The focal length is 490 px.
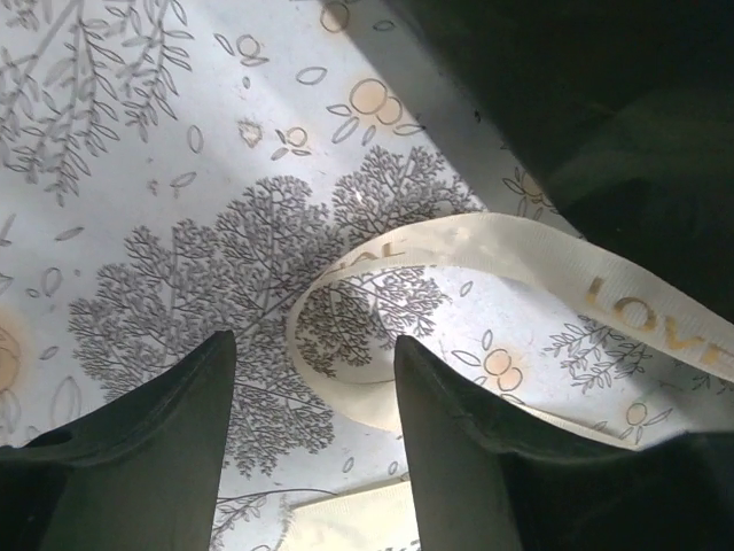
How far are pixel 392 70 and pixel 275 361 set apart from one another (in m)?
0.095

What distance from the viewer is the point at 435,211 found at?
15.7cm

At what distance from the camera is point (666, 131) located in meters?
0.099

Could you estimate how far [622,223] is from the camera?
0.124 meters

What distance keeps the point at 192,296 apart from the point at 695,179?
127mm

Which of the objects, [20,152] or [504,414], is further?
[20,152]

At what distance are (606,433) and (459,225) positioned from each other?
0.097 meters

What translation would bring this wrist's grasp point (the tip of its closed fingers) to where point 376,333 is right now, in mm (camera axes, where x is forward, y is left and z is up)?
(11, -18, 2)

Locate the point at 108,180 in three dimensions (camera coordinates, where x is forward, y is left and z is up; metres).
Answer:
(0.135, 0.074, 0.027)

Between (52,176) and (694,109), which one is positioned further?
(52,176)

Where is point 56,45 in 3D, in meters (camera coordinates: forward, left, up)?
(0.127, 0.084, 0.063)

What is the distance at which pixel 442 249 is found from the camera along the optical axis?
154 millimetres

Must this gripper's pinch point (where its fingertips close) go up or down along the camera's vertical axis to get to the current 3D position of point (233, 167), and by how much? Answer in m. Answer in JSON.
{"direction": "up", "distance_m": 0.052}

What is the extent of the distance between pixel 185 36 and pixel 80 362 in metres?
0.100

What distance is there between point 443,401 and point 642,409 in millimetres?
126

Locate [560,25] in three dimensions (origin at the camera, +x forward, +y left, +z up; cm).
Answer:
(9.6, -3.6, 4.7)

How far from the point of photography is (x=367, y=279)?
156 mm

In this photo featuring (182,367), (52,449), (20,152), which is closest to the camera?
(52,449)

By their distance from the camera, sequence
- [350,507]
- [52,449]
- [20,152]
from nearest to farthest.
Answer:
[52,449]
[20,152]
[350,507]

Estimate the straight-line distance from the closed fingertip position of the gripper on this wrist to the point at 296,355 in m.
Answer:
0.011

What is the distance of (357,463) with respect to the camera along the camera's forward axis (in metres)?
0.165

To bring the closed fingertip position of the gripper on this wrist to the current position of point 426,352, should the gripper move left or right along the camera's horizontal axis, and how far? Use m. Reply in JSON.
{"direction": "right", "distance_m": 0.030}

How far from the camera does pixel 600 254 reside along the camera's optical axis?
0.137m

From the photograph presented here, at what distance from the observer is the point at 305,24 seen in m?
0.140

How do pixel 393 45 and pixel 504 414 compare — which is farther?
pixel 393 45

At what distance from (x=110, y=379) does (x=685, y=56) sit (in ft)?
0.520

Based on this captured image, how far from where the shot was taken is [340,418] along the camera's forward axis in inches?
6.34
